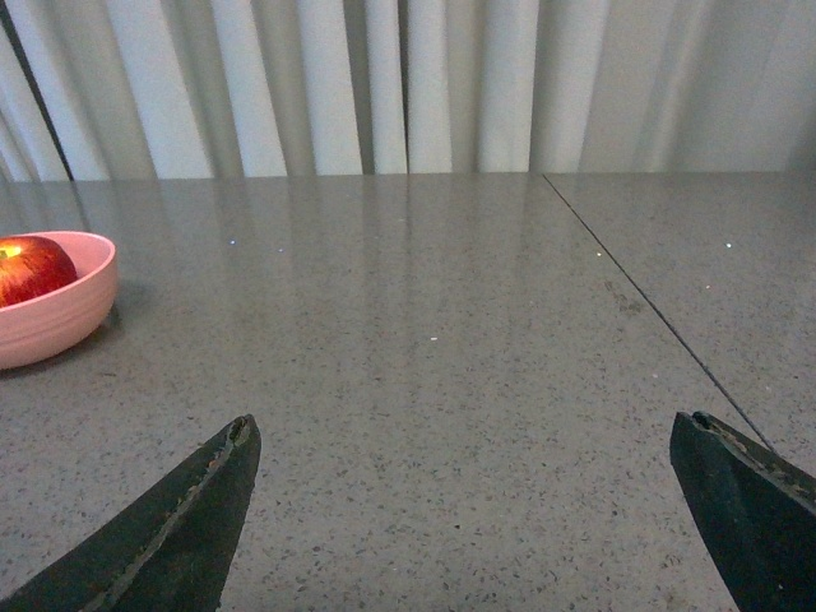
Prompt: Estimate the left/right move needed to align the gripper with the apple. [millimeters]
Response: 249 mm to the left

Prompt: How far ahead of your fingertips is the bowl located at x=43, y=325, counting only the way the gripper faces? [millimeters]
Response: 174 mm

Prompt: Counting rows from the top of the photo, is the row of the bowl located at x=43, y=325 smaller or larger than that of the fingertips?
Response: smaller

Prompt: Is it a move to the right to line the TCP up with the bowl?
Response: no

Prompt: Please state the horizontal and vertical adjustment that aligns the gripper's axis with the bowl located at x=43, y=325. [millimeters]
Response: 222 mm to the left; 84 mm down

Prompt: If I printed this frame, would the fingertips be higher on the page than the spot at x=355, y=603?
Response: yes

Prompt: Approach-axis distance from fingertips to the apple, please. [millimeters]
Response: 217 mm

